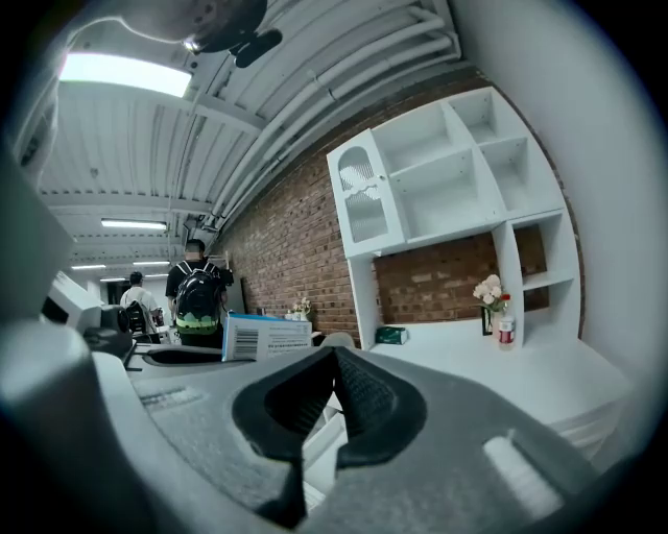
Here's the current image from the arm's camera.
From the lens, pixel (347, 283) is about 120.3 centimeters away.
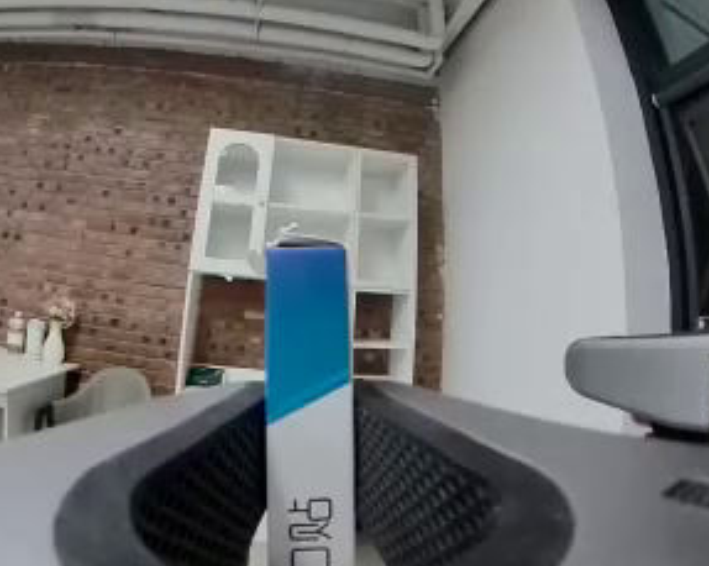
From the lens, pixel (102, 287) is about 167.7 centimeters away.
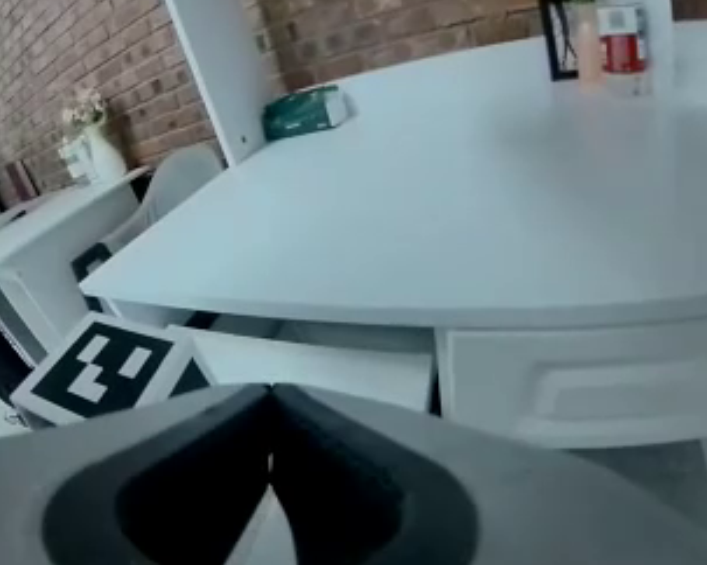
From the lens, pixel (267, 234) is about 34.7 centimeters away.
